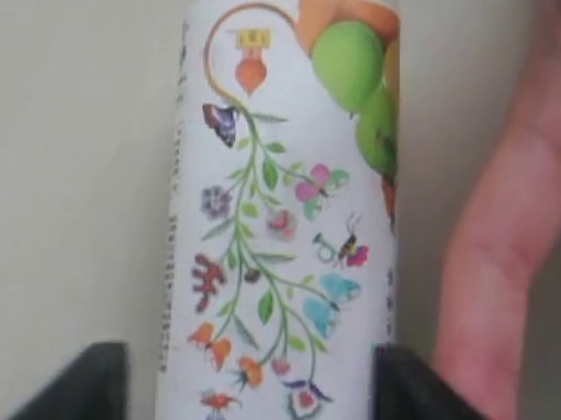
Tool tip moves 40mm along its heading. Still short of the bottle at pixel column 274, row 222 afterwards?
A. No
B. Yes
B.
